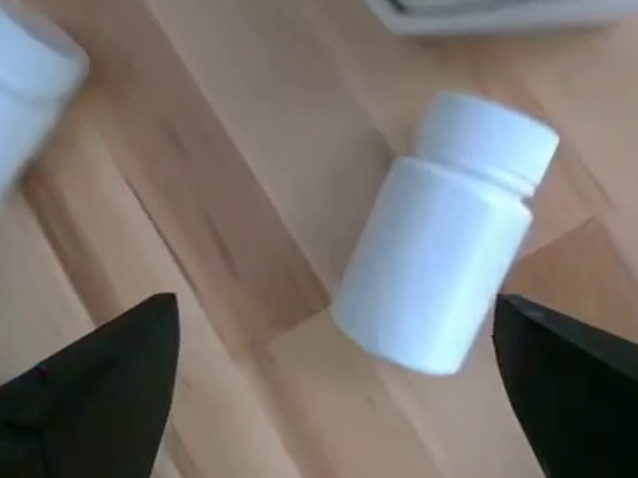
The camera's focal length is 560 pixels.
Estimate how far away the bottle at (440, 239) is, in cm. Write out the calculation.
Physical span ≈ 7.0 cm
Edges: (388, 358), (500, 105)
Span in the image = √((500 − 388)² + (358 − 105)²) = 277 px
Distance = focal length × physical span / span in the image = 560 × 7.0 / 277 = 14.2 cm
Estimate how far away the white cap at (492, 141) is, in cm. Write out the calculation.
Physical span ≈ 3.3 cm
Edges: (425, 118), (548, 161)
Span in the image = √((548 − 425)² + (161 − 118)²) = 130 px
Distance = focal length × physical span / span in the image = 560 × 3.3 / 130 = 14.2 cm
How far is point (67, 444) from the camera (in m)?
0.063
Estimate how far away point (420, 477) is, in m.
0.181
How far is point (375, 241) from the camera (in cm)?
15.2
